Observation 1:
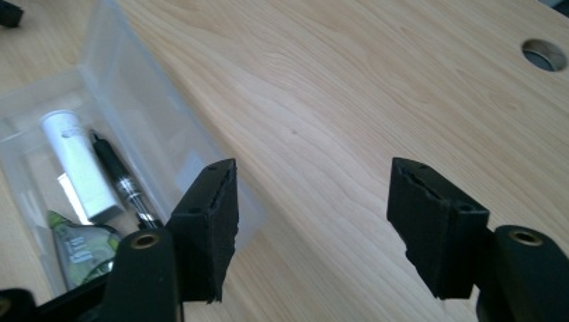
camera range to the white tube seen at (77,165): 21.1 cm
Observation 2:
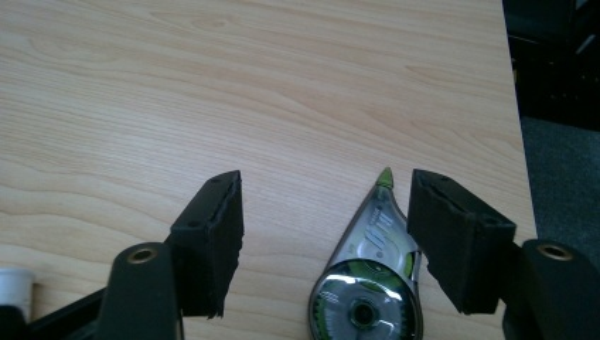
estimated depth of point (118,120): 20.0 cm
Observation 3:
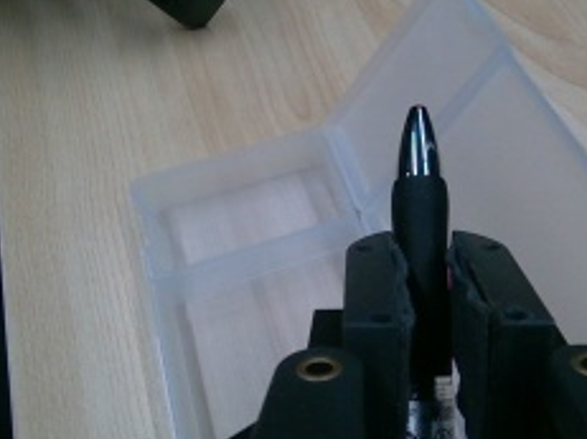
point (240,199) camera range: 22.0 cm
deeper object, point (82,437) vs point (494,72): point (494,72)
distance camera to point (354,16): 27.3 cm
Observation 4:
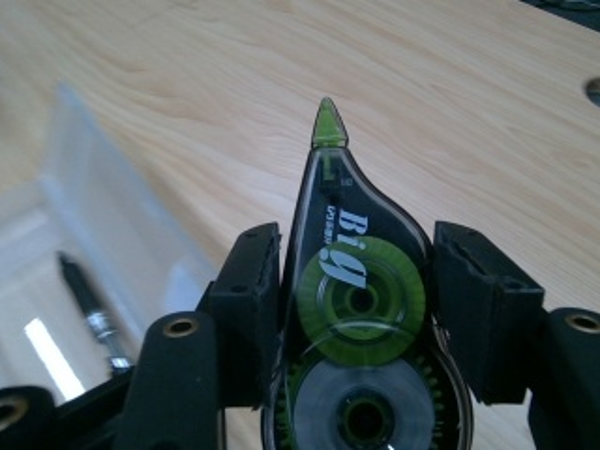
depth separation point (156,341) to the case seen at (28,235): 21.7 cm
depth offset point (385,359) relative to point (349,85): -26.8 cm
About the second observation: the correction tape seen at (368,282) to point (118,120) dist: 18.2 cm
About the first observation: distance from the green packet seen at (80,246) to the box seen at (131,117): 10.8 cm
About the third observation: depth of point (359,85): 24.7 cm
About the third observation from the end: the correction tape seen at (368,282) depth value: 13.6 cm
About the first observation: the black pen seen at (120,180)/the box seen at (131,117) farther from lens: the box
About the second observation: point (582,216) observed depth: 100.5 cm
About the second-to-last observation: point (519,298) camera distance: 7.5 cm
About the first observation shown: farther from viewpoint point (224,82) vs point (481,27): point (481,27)
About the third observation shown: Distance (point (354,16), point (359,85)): 4.8 cm
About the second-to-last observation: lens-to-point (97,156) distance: 24.2 cm
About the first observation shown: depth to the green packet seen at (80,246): 20.0 cm
